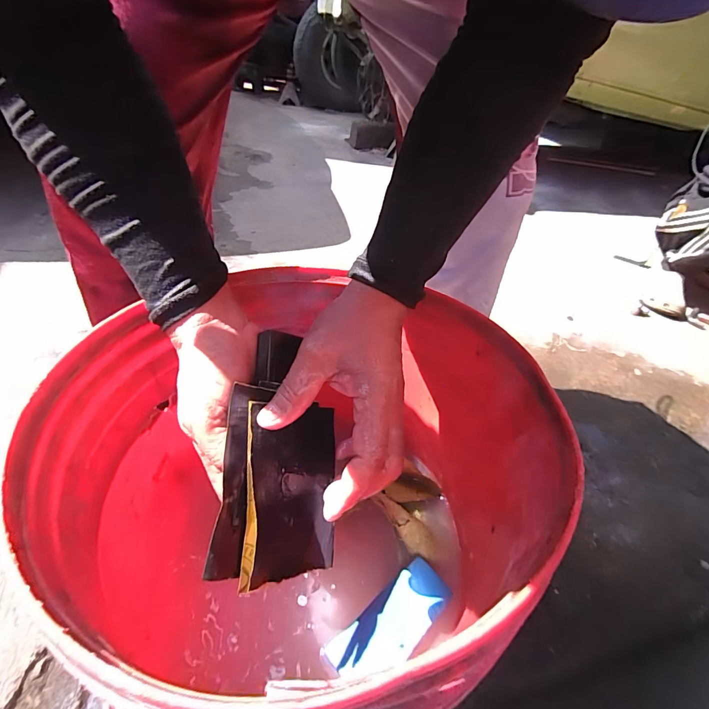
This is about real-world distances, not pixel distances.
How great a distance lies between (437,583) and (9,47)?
456 millimetres

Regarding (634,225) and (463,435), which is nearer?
(463,435)

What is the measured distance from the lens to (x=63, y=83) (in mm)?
217

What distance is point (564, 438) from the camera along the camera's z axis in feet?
0.69

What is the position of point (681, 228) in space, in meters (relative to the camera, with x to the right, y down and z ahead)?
(0.958, -0.370, 1.104)

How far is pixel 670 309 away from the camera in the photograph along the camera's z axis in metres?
1.09

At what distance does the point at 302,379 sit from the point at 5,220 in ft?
5.45

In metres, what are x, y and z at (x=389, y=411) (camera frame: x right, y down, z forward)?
(0.022, 0.036, 0.237)

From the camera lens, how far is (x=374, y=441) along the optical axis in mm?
227

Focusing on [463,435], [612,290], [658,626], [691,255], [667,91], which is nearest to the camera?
[463,435]

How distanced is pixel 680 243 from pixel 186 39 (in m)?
1.37

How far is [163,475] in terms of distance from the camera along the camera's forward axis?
0.34 m

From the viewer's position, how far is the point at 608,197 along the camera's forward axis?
79.84 inches

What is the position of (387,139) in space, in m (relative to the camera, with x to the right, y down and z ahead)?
(0.198, -1.304, 2.284)

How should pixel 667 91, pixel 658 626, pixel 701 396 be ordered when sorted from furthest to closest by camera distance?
pixel 667 91
pixel 701 396
pixel 658 626

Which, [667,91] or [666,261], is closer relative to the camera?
[666,261]

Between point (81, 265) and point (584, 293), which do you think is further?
point (584, 293)

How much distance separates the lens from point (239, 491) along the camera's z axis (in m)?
0.23

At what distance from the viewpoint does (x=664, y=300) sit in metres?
1.10

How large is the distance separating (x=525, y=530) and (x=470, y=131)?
26.5 centimetres

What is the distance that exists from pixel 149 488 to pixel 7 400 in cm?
48.7

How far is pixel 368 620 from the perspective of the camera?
29.0 centimetres

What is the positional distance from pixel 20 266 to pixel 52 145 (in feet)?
3.31
